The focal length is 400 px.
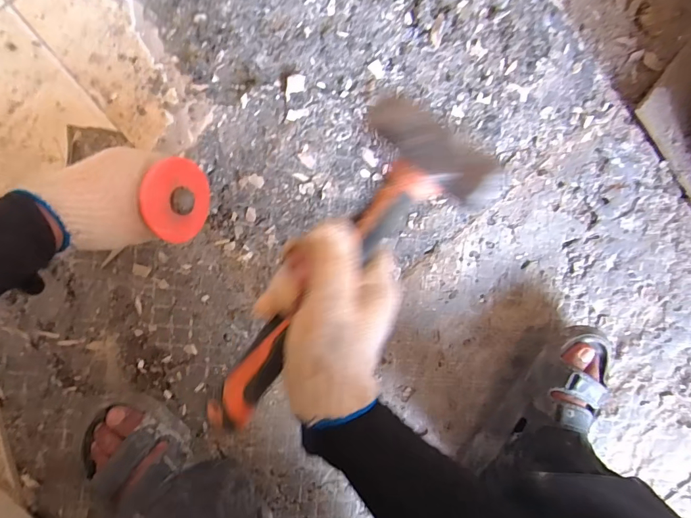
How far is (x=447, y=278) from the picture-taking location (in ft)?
1.692

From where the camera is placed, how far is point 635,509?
1.212ft

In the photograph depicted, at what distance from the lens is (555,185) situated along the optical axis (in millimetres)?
526

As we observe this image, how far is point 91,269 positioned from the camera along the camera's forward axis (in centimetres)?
45.5

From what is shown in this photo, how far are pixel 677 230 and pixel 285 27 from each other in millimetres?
577

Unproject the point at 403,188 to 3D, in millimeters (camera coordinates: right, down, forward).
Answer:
(39, -47, 268)

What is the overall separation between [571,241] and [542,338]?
0.459ft

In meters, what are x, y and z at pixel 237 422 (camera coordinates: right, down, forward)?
(-0.083, 0.125, 0.305)

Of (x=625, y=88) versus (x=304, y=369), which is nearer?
(x=304, y=369)

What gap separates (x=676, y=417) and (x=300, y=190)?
63.8 centimetres

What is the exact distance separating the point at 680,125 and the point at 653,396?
396 mm

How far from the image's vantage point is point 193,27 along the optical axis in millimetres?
448

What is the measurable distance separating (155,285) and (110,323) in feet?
0.222

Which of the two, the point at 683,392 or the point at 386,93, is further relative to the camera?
the point at 683,392

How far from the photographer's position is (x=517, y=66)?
1.638ft

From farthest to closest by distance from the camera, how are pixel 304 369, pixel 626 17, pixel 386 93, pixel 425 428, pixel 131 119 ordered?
1. pixel 626 17
2. pixel 425 428
3. pixel 386 93
4. pixel 131 119
5. pixel 304 369

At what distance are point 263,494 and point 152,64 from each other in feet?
1.734

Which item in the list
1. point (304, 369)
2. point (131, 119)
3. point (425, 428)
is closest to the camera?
point (304, 369)

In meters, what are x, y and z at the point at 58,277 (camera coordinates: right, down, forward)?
(-0.328, 0.021, 0.451)

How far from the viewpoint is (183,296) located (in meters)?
0.472

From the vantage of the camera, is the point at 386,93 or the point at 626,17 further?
the point at 626,17

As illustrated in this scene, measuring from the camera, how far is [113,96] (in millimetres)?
433

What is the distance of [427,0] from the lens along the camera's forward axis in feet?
1.568
